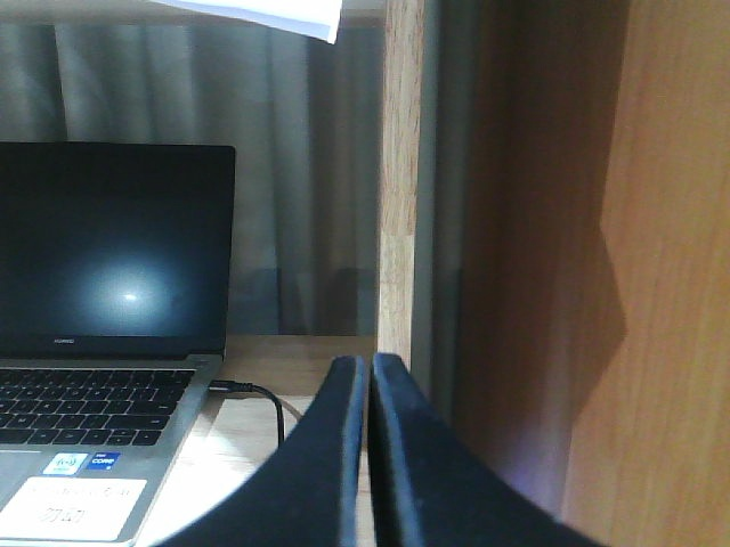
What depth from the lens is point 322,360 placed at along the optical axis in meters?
0.57

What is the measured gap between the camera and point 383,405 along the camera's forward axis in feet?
0.31

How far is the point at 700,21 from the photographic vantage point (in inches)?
11.85

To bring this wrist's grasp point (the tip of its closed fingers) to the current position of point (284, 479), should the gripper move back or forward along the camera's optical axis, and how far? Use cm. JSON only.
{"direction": "back", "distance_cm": 4.8}

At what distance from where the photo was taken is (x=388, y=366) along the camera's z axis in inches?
4.32

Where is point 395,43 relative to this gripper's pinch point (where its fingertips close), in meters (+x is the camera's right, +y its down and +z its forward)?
(0.013, -0.129, 0.142)

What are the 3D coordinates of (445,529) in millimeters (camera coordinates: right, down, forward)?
(8, 29, 61)

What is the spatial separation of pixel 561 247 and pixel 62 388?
0.44 m

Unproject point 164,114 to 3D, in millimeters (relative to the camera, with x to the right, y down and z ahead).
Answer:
(-226, -159, 631)

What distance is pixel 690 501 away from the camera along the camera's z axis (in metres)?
0.31

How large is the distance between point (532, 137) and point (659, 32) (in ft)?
0.63

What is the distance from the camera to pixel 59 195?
0.57 m

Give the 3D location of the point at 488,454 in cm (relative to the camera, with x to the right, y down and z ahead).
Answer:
(11.1, 18.1, 51.7)

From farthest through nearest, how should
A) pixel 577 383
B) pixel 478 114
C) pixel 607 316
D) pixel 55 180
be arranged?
pixel 478 114 → pixel 55 180 → pixel 577 383 → pixel 607 316

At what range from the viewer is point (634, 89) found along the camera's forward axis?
35.3cm

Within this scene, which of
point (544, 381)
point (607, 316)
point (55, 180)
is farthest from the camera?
point (55, 180)

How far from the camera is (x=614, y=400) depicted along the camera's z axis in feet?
1.25

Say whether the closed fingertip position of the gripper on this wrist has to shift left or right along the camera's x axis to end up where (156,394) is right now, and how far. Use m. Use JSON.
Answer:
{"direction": "left", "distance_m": 0.178}

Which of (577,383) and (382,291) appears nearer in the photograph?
(382,291)

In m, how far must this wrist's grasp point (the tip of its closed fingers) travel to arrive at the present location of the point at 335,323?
0.63

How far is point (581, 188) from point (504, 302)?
0.697ft

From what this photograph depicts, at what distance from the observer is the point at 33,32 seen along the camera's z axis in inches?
23.89

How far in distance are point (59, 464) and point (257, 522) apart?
1.332 ft

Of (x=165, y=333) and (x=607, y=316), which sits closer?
(x=607, y=316)

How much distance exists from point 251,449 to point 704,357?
1.025 feet

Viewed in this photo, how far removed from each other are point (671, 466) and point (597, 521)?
0.10 m
